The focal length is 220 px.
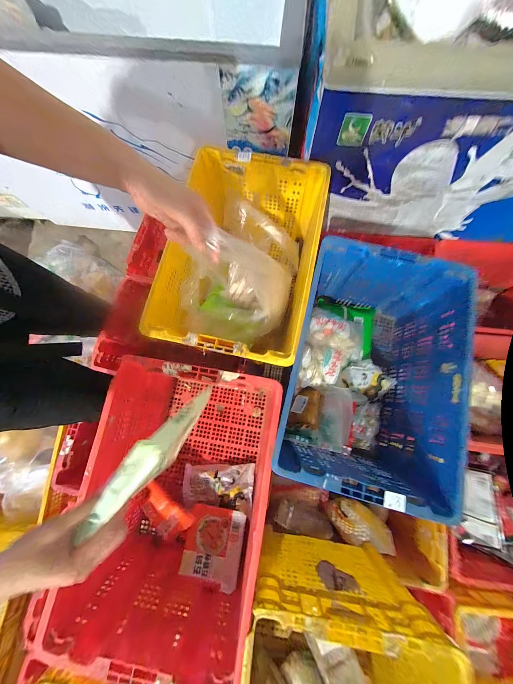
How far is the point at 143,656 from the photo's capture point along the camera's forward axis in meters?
0.423

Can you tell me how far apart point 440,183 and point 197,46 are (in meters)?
0.771

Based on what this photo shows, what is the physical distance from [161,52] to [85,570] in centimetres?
100.5

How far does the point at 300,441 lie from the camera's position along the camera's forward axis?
656mm

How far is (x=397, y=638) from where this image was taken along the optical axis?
39.2 cm

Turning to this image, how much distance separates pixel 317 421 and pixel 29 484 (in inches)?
40.87

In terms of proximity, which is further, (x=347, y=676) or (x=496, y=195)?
(x=496, y=195)

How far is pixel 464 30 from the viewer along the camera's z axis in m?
0.486

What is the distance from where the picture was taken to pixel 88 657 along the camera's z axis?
0.420 metres

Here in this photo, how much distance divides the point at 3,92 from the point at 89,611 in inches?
34.90

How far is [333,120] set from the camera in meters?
0.565

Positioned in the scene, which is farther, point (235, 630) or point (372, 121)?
point (372, 121)

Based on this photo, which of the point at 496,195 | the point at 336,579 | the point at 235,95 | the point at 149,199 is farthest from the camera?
the point at 496,195

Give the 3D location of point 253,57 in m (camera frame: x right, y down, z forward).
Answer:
(-0.008, -0.693, 0.538)

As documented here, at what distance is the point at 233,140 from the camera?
2.358 feet

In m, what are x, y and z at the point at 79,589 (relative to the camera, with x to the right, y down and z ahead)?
(-0.430, 0.601, 0.536)

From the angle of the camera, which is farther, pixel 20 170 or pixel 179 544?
pixel 20 170

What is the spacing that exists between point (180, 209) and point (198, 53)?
1.951 feet

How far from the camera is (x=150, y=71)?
575 millimetres

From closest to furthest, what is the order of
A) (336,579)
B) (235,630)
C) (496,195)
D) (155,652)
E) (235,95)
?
(155,652), (235,630), (336,579), (235,95), (496,195)

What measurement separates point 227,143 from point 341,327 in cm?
70.9

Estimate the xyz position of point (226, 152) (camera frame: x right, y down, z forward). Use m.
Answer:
(-0.087, -0.549, 0.640)

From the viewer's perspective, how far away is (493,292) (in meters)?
1.120
